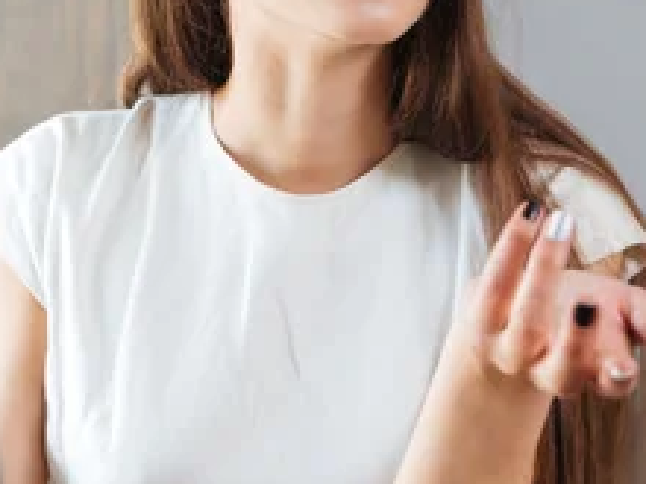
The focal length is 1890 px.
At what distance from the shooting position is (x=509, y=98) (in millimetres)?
1326

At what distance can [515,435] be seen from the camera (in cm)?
96

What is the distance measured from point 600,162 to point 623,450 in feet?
0.64

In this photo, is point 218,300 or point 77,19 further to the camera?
point 77,19

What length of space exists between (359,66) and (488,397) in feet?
1.37

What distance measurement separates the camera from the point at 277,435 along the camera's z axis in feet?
3.99

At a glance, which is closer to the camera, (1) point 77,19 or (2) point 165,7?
(2) point 165,7

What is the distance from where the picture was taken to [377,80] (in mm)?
1312

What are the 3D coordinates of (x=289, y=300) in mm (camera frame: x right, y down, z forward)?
(-23, 39, 1267)

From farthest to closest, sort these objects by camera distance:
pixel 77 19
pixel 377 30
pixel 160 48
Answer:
pixel 77 19
pixel 160 48
pixel 377 30

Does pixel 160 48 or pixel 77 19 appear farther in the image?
pixel 77 19

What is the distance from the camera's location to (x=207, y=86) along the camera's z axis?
4.60ft

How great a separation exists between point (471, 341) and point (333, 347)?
40 centimetres

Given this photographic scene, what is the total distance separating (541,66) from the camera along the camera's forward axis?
3795 mm

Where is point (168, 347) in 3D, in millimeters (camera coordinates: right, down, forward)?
(-103, 71, 1259)

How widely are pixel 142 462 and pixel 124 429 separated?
3cm

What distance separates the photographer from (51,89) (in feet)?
8.50

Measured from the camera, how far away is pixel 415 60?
1301 mm

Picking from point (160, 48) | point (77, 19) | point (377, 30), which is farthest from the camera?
point (77, 19)

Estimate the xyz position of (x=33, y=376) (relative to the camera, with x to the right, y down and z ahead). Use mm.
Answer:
(-201, 94, 1309)

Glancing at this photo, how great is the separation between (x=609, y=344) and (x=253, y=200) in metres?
0.61

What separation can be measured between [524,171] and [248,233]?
0.19 meters

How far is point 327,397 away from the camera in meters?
1.23
